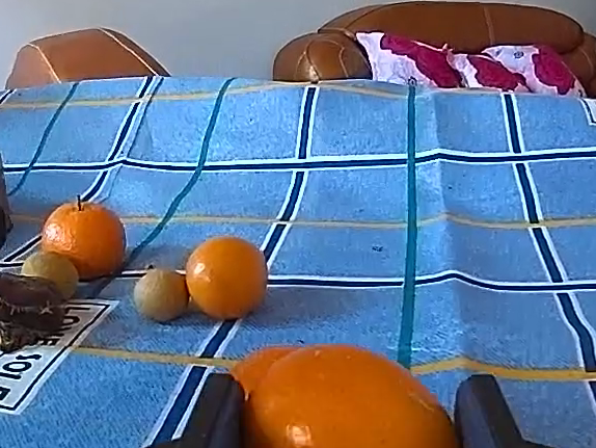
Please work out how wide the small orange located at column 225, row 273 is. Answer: ~3.5 centimeters
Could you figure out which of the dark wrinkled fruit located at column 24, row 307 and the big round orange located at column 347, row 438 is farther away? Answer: The dark wrinkled fruit
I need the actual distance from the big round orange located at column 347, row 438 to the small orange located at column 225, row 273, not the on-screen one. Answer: ~17.5 centimeters
